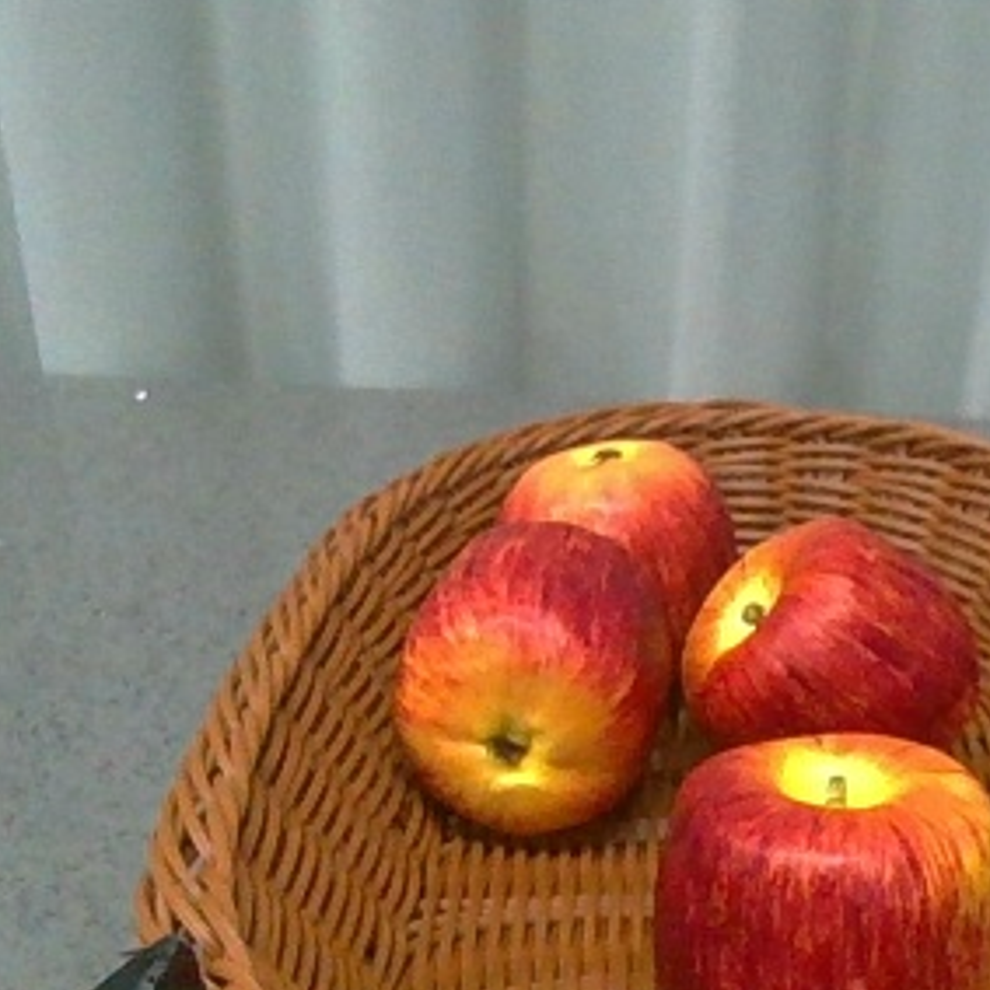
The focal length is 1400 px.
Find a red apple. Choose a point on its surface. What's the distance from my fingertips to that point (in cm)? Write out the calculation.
Where the fingertips would meet: pixel (764, 961), depth ≈ 10.2 cm
Red apple: pixel (827, 631), depth ≈ 31.6 cm
Forward = object depth - fingertip depth = 31.6 - 10.2 = 21.4 cm
Right of the fingertips ≈ 3.3 cm
Down from the fingertips ≈ -3.0 cm
Straight-line distance = √(forward² + right² + down²) = √(21.4² + 3.3² + (-3.0)²) = 21.9 cm
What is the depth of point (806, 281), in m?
0.657
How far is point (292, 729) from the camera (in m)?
0.304
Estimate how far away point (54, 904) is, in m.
0.333
